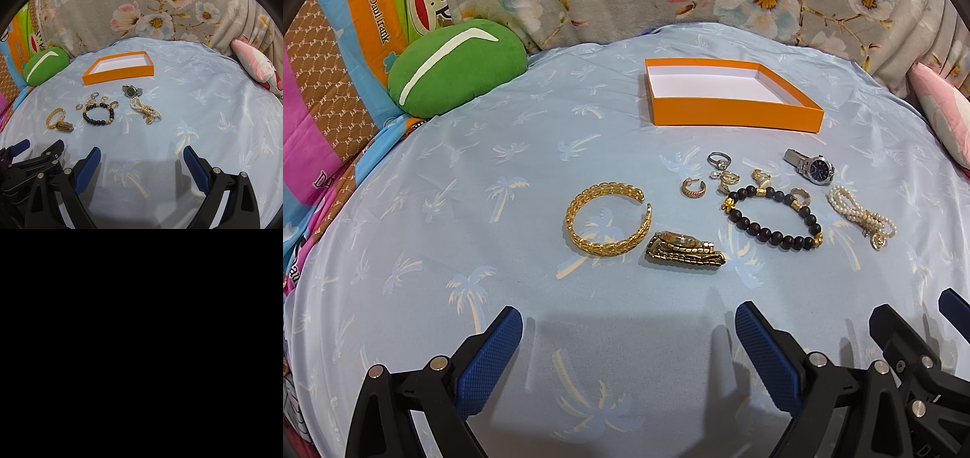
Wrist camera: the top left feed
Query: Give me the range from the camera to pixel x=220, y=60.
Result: 0.425 meters.
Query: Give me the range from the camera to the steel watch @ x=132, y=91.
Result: 0.217 meters.
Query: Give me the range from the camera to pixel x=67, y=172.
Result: 0.061 meters.
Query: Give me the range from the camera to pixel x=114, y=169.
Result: 0.118 meters.
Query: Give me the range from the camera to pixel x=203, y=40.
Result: 0.482 meters.
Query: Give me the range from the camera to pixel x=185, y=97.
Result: 0.211 meters.
